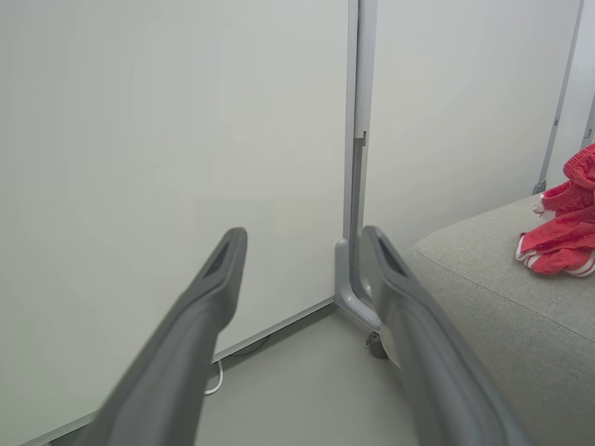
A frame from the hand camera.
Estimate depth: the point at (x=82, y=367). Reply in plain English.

Looking through the camera, the point at (x=82, y=367) is about 51.7 centimetres away.

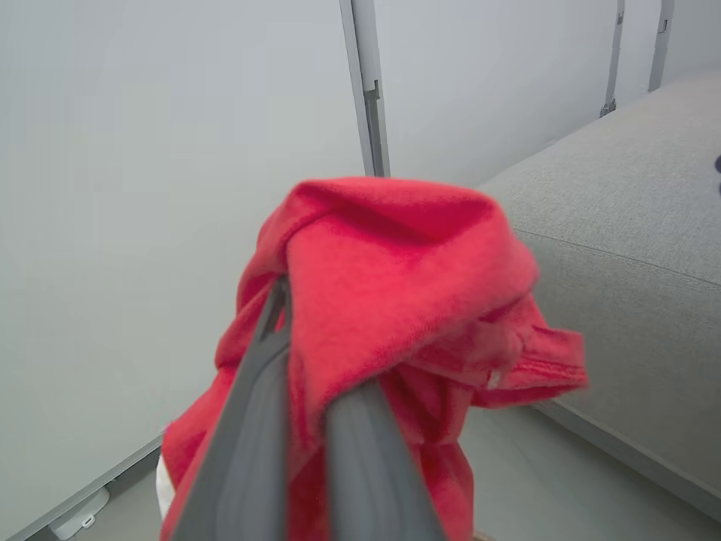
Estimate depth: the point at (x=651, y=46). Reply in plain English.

Looking through the camera, the point at (x=651, y=46) is about 115.3 centimetres away.

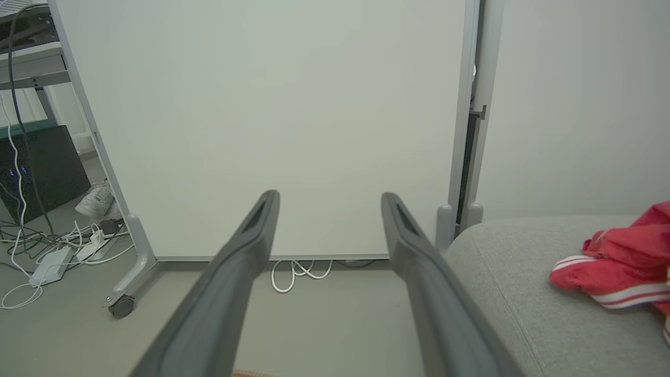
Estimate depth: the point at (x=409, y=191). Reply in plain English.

Looking through the camera, the point at (x=409, y=191) is about 70.6 centimetres away.

